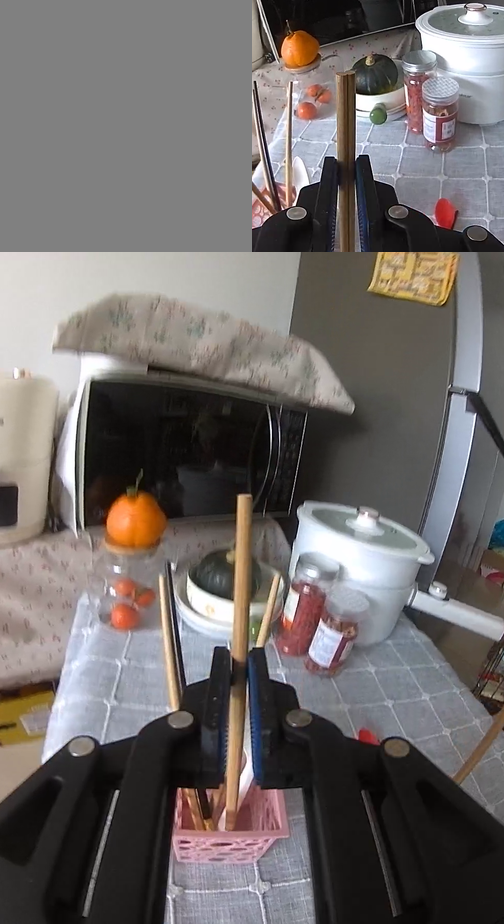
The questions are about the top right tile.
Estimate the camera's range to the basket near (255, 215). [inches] Maybe 10.7 inches.
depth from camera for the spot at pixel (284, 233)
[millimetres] The camera is 70 millimetres from the spot at pixel (284, 233).
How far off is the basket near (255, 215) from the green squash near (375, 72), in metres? It comes to 0.336 metres.
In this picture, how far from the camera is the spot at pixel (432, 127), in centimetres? Roughly 39.9 centimetres from the viewpoint.
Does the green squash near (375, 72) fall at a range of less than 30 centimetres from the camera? No
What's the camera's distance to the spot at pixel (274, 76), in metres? It's 0.638 metres away.
